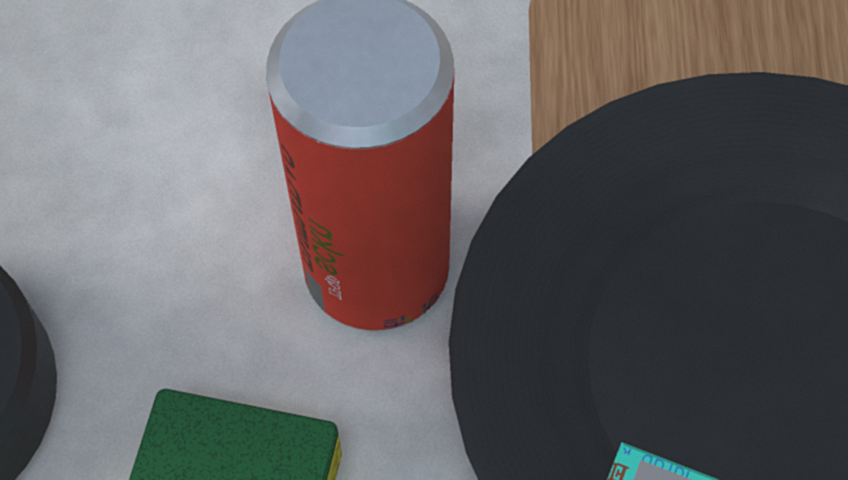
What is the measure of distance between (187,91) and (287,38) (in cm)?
16.2

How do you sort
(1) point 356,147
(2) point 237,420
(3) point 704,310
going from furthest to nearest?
(3) point 704,310 > (2) point 237,420 > (1) point 356,147

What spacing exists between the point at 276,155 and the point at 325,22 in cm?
14.2

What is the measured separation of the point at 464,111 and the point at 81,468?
0.196 meters

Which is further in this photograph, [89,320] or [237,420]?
[89,320]

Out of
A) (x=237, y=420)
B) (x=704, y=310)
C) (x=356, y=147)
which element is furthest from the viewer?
(x=704, y=310)

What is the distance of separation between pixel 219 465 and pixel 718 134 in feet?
0.725

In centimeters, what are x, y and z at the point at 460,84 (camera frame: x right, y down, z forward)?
(1.4, -6.1, 53.4)

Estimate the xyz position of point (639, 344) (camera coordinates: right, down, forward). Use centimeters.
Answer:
(7.6, 3.7, 47.8)

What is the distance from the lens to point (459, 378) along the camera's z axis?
1.505ft

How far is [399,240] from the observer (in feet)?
1.387

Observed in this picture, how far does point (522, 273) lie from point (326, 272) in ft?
0.245

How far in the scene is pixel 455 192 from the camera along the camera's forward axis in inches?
20.14

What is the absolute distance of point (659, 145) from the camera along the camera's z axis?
505 millimetres

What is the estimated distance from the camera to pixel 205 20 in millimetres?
549

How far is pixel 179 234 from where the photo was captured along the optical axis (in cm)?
50.4

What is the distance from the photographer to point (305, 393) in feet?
1.558

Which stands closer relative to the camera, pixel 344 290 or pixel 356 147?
pixel 356 147

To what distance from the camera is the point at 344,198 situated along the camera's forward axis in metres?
0.396

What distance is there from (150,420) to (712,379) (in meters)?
0.192

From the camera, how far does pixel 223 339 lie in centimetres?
48.5

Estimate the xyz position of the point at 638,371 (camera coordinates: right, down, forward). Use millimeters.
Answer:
(75, 46, 473)
